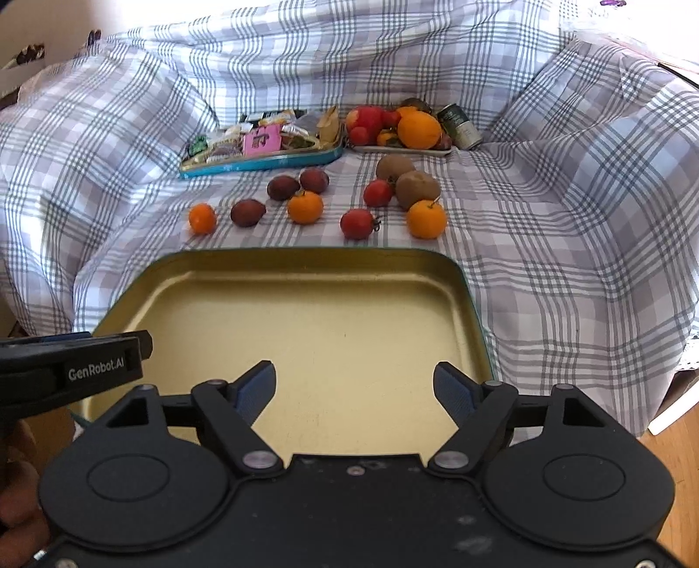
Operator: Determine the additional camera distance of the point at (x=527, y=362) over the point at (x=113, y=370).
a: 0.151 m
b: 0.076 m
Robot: a
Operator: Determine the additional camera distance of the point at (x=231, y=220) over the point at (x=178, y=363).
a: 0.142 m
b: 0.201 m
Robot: a
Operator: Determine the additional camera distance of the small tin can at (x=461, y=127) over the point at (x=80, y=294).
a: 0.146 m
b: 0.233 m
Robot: b
